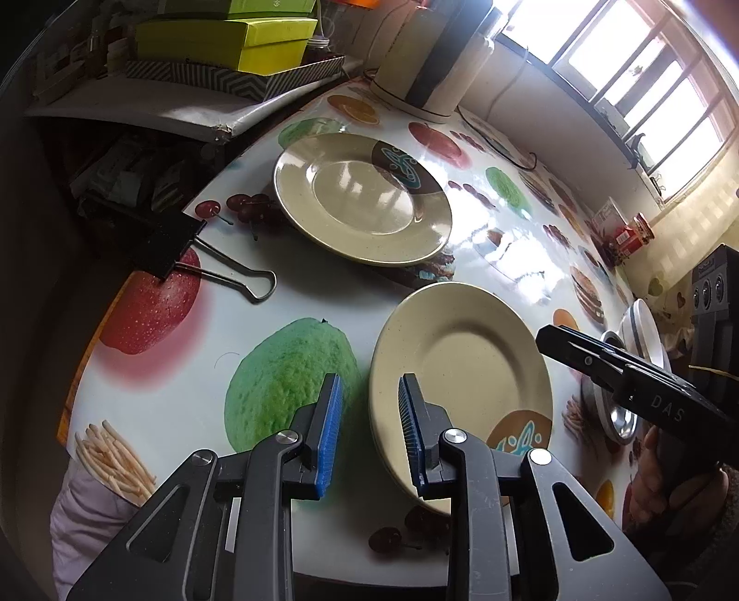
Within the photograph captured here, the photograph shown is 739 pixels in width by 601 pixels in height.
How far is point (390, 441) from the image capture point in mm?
128

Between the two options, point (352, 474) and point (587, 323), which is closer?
point (352, 474)

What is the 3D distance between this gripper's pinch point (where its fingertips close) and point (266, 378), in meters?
0.05

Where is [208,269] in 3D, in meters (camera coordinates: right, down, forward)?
(-0.096, -0.025, 0.152)

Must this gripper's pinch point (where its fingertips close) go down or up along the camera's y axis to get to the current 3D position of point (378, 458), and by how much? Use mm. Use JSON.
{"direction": "down", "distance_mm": 46}

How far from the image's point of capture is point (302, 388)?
14.5 cm

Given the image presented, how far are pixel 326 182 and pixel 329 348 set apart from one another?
12.9cm

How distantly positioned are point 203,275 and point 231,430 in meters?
0.09

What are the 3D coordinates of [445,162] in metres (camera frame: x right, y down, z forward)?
(0.095, -0.182, 0.305)

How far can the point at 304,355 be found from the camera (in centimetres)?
15.2

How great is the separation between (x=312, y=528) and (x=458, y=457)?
0.10 meters

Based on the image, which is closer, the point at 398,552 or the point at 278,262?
the point at 398,552

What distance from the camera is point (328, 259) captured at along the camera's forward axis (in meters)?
0.18

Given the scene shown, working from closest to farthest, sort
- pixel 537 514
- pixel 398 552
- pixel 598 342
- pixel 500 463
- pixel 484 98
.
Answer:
pixel 537 514 → pixel 500 463 → pixel 398 552 → pixel 598 342 → pixel 484 98

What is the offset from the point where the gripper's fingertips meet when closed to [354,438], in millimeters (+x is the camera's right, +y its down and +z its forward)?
(-7, 34, 11)

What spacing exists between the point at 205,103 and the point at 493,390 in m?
0.40

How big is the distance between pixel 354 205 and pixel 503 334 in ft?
0.47

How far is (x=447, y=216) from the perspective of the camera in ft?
0.72

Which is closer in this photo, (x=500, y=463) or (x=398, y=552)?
(x=500, y=463)

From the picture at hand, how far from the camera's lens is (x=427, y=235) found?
207 mm

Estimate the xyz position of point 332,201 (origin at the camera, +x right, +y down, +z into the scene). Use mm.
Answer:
(-26, -81, 197)

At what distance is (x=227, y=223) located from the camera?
0.17 meters

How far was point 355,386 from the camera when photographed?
0.15 m

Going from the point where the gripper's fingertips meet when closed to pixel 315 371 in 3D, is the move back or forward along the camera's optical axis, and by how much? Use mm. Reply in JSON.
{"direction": "forward", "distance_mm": 20}

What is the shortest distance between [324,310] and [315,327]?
0.01 metres

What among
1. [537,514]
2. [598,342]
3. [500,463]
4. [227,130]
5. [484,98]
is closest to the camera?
[537,514]

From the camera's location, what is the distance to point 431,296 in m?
0.17
